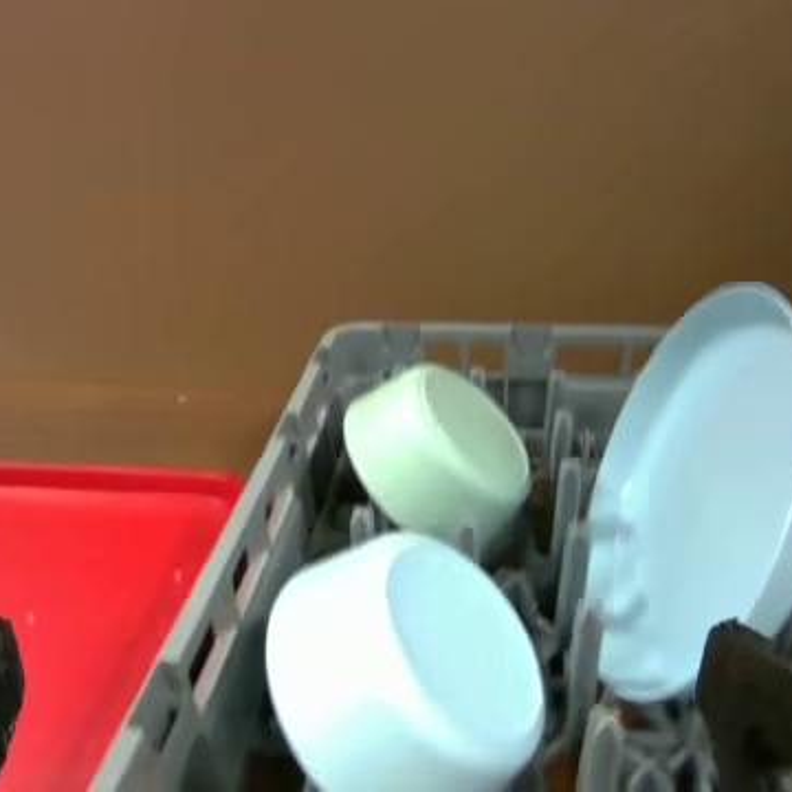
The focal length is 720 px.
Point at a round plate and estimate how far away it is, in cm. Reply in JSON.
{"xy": [716, 487], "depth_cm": 33.7}
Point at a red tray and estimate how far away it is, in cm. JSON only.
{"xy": [62, 548], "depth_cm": 48.0}
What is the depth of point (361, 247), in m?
0.594
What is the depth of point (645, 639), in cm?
33.5
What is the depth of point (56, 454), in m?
0.591
